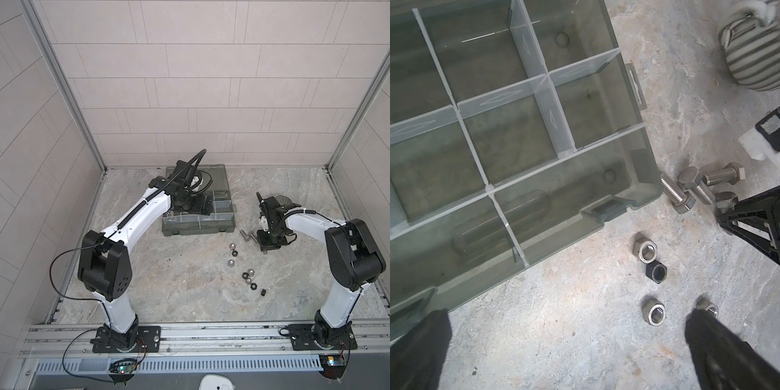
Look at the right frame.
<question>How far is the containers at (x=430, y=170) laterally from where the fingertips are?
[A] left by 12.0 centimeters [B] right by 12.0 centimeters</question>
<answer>[A]</answer>
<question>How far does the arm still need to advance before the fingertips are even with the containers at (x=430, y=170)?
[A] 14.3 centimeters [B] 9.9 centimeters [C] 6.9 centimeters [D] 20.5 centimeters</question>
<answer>[A]</answer>
